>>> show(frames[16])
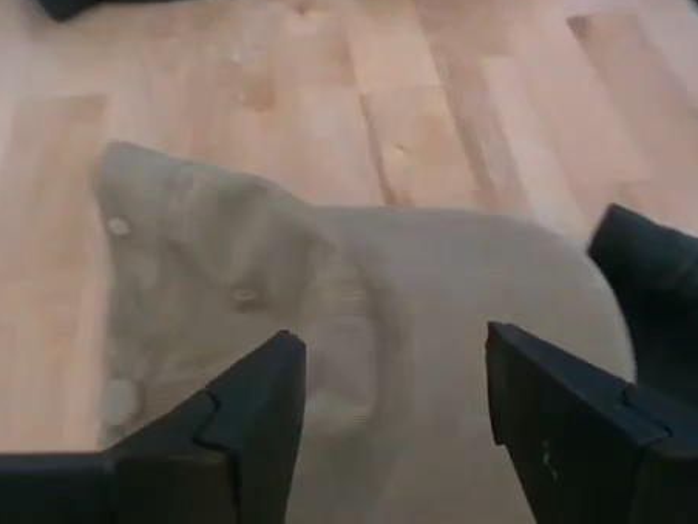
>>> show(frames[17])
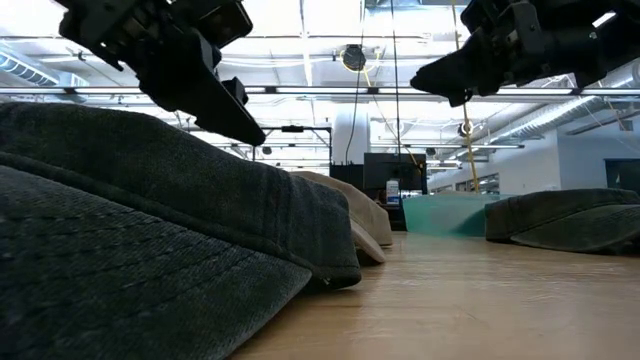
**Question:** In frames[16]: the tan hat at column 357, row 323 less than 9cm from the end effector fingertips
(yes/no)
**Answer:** Yes

